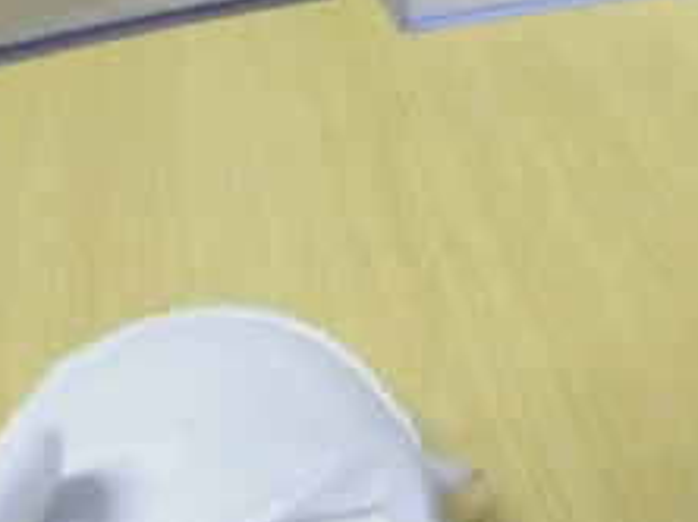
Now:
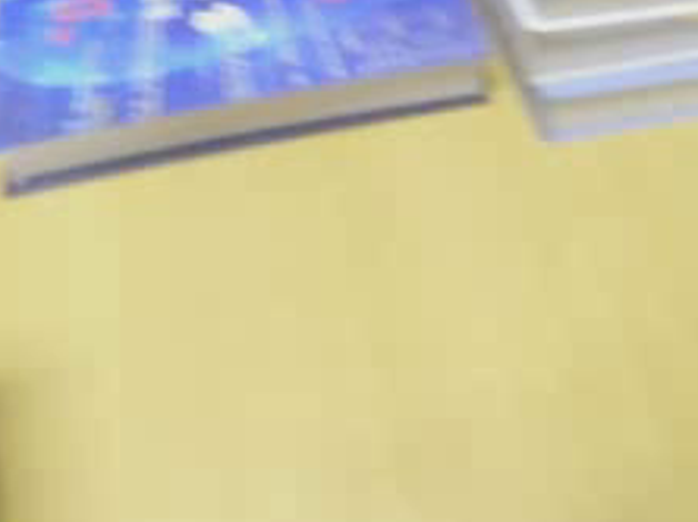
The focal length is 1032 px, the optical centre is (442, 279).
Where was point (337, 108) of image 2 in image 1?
[112, 8]
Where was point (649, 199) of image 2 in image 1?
[561, 87]
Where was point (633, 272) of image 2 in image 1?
[530, 176]
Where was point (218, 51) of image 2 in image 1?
out of view
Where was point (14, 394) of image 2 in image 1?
out of view
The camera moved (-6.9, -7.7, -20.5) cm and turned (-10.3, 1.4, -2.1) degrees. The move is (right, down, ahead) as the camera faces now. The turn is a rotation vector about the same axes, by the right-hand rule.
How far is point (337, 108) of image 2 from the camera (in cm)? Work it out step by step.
Match in image 1: (112, 8)
Lens distortion: too large to triangulate
Depth ≈ 52.0 cm
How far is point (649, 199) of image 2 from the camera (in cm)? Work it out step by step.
Match in image 1: (561, 87)
Lens distortion: too large to triangulate
Depth ≈ 50.2 cm
